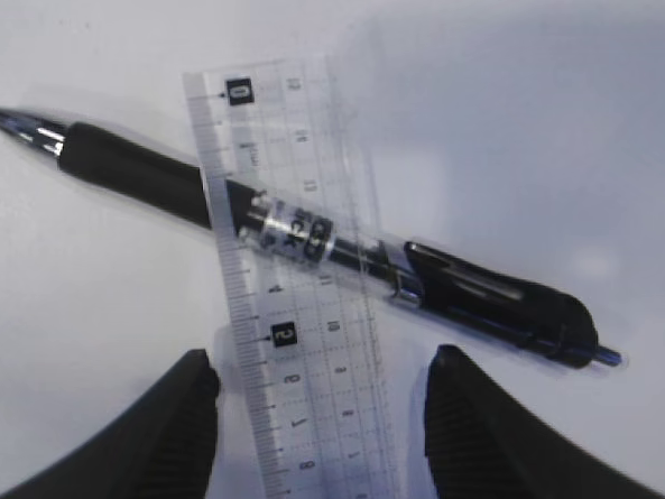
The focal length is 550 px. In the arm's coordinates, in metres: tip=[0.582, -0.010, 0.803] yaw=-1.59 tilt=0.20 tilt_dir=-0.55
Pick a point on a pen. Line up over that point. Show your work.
Pen: at (535, 316)
Going straight down, the gripper lands at: (317, 356)
Offset right in the picture ≈ 0.050 m
Offset up in the picture ≈ 0.008 m
Picture right, in the arm's axes = (cos(yaw), sin(yaw)) = (cos(-1.59), sin(-1.59)) = (-0.019, -1.000)
Picture up, in the arm's axes = (-sin(yaw), cos(yaw)) = (1.000, -0.019)
Move = offset right · picture right + offset up · picture up = 0.050 · (-0.019, -1.000) + 0.008 · (1.000, -0.019) = (0.007, -0.050) m
Goal = tip + move = (0.582, -0.010) + (0.007, -0.050) = (0.589, -0.060) m
Length of the move = √(0.007² + (-0.050)²) = 0.050 m
Lined up before the move (within 0.02 m)? 0.050 ≥ 0.02, so no
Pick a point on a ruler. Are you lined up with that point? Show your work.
Ruler: at (270, 135)
Going straight down, the gripper lands at: (317, 356)
Offset right in the picture ≈ -0.009 m
Offset up in the picture ≈ 0.049 m
Picture right, in the arm's axes = (cos(yaw), sin(yaw)) = (cos(-1.59), sin(-1.59)) = (-0.019, -1.000)
Picture up, in the arm's axes = (-sin(yaw), cos(yaw)) = (1.000, -0.019)
Move = offset right · picture right + offset up · picture up = -0.009 · (-0.019, -1.000) + 0.049 · (1.000, -0.019) = (0.049, 0.008) m
Goal = tip + move = (0.582, -0.010) + (0.049, 0.008) = (0.631, -0.002) m
Length of the move = √(0.049² + 0.008²) = 0.050 m
Lined up (within 0.02 m)? 0.050 ≥ 0.02, so no
